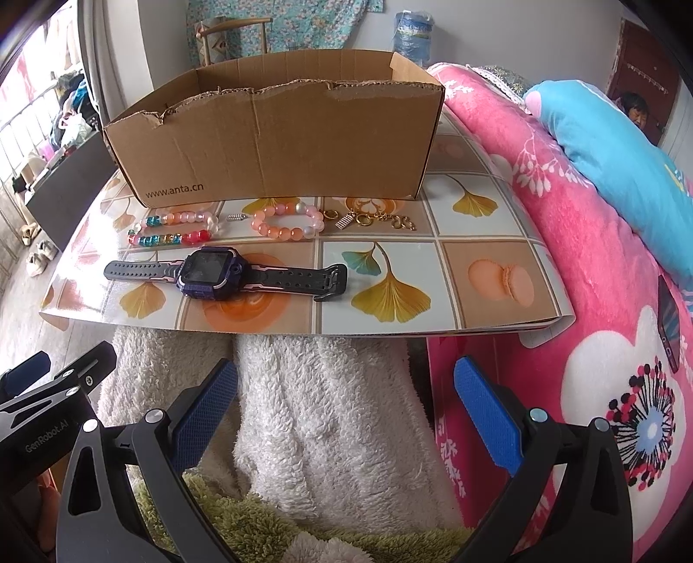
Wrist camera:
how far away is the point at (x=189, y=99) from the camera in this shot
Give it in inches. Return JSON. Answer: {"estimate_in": 5.4}
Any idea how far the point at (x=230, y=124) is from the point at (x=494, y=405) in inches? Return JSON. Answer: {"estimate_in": 9.2}
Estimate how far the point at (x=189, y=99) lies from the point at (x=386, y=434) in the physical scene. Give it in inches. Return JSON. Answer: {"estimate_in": 10.9}
